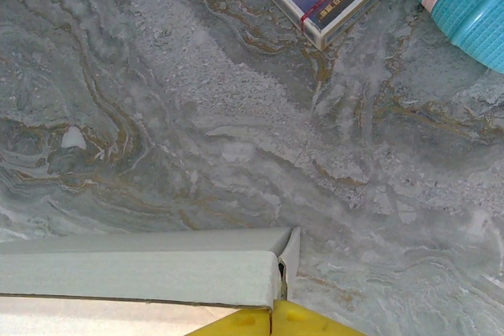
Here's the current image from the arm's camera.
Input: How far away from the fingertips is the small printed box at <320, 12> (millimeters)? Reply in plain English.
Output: I estimate 201 millimeters.
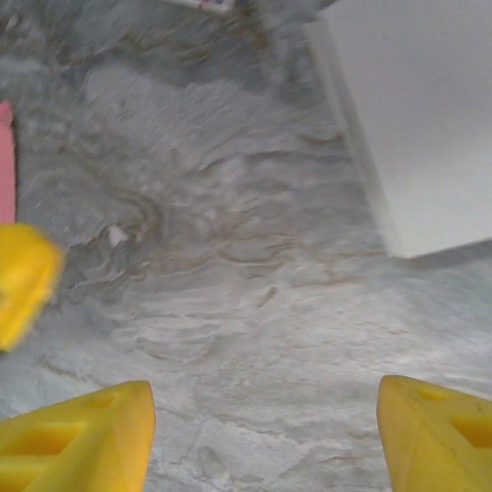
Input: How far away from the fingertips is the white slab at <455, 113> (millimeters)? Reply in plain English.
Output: I estimate 171 millimeters.
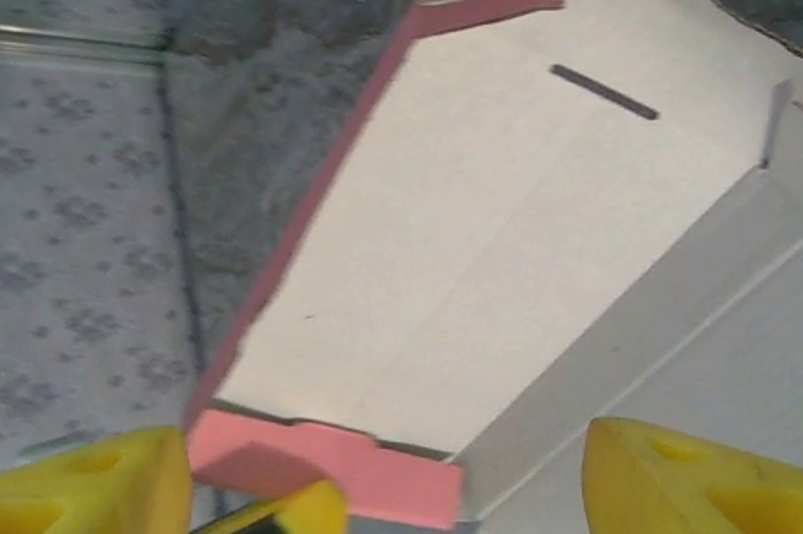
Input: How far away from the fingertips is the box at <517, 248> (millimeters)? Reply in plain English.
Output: I estimate 151 millimeters.
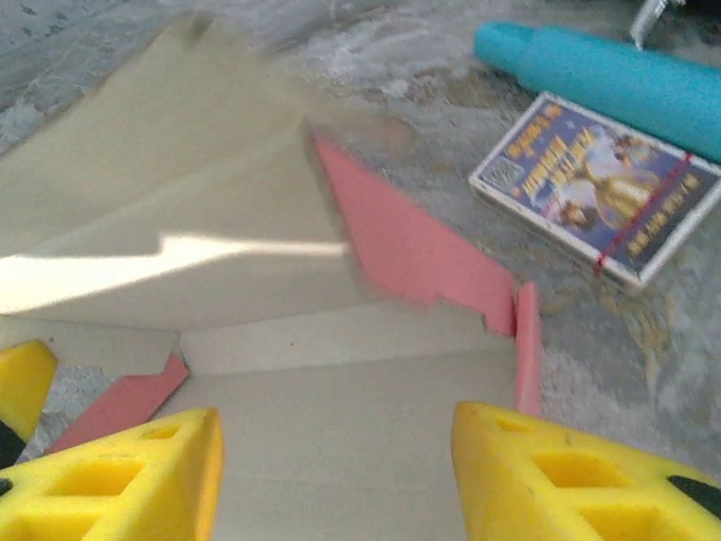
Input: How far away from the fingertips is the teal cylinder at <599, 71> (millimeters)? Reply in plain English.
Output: I estimate 207 millimeters.
